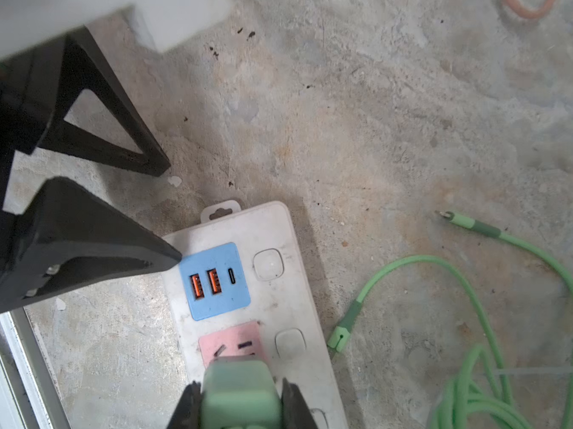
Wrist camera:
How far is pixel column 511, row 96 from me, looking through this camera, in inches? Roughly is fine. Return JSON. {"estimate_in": 8}
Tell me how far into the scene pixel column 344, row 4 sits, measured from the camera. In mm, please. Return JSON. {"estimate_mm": 206}
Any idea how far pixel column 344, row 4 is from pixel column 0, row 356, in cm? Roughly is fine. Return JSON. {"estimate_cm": 32}
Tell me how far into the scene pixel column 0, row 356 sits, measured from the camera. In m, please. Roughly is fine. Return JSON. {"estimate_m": 0.16}
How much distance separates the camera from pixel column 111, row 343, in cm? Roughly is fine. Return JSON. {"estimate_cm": 17}
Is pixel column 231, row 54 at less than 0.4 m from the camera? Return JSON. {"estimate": true}
